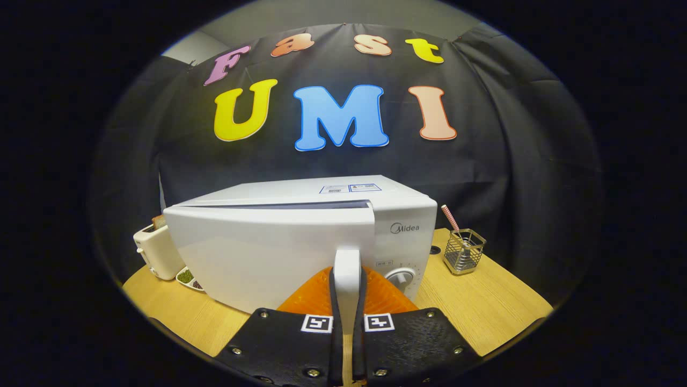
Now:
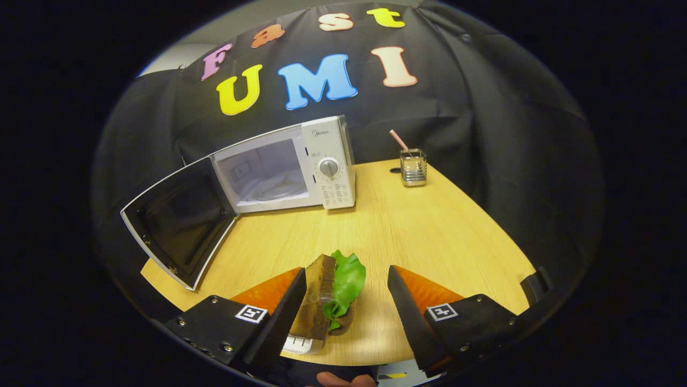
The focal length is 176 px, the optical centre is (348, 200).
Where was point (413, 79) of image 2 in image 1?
[452, 133]
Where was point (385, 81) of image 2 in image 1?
[422, 132]
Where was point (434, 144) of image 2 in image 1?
[468, 213]
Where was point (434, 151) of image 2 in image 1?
[468, 221]
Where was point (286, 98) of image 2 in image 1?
[297, 133]
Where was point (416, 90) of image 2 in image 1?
[454, 145]
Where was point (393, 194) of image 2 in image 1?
[444, 288]
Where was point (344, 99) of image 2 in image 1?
[371, 148]
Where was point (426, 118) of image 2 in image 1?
[464, 182]
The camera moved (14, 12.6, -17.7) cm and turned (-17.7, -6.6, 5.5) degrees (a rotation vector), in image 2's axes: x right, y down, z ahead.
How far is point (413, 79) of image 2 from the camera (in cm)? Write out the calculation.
In image 1: (452, 133)
Lens distortion: too large to triangulate
Estimated depth ≈ 56.6 cm
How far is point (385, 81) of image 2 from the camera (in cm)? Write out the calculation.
In image 1: (422, 132)
Lens distortion: too large to triangulate
Estimated depth ≈ 60.4 cm
